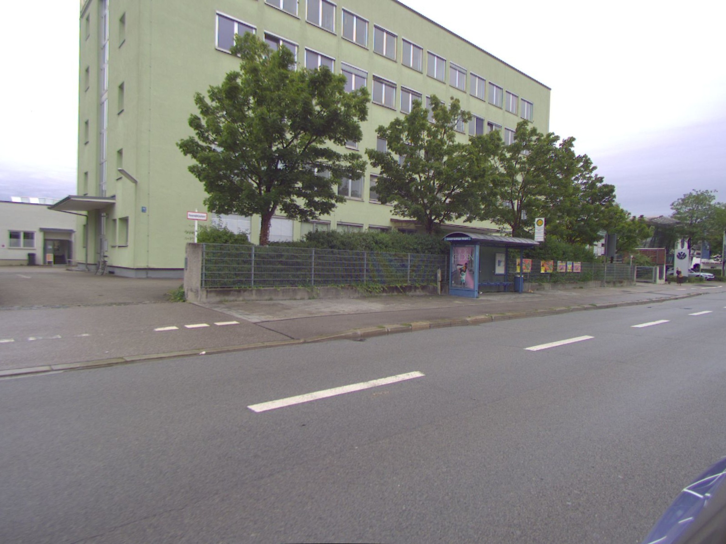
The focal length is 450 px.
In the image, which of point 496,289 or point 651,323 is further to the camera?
point 496,289

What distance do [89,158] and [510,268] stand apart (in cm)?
2650

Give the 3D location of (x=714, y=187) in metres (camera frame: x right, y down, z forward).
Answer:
(41.48, -9.64, 55.88)

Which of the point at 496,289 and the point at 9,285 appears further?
the point at 496,289

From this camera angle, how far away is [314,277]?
15567mm

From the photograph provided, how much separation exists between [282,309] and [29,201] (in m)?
37.0

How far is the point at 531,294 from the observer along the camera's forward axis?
21430 millimetres

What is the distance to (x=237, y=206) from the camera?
47.5ft

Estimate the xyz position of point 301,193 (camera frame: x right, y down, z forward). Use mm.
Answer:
(-2039, -2473, 14672)

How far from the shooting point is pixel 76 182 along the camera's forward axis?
30729 millimetres

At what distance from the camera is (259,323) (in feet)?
33.5

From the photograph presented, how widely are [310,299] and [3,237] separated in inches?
1400

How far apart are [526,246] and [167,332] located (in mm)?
19596

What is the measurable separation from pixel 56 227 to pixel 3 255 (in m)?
4.50

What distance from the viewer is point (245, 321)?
10.3m

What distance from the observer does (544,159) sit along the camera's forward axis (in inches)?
994

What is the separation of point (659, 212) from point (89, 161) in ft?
182

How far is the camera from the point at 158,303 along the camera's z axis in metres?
11.5

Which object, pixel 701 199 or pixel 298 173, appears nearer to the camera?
pixel 298 173

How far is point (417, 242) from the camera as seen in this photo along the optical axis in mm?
19335

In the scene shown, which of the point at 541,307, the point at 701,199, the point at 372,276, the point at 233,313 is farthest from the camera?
the point at 701,199

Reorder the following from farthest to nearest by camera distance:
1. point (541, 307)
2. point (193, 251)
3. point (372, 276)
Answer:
1. point (372, 276)
2. point (541, 307)
3. point (193, 251)

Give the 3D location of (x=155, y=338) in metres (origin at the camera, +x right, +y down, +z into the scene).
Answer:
(-3.90, 1.20, 8.24)
